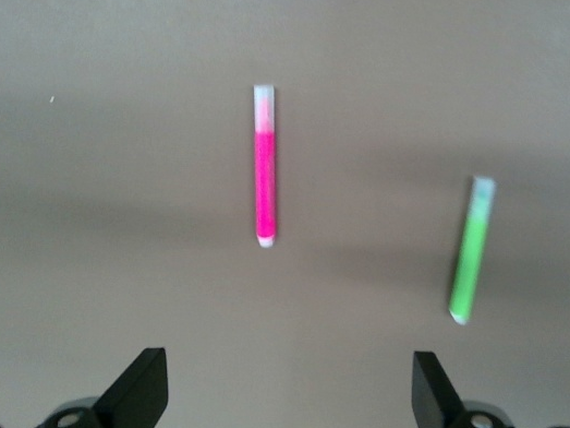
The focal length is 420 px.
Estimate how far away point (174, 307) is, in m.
0.400
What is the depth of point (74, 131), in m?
0.352
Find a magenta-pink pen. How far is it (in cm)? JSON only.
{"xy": [265, 129], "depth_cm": 34.1}
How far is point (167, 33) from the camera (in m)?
0.325
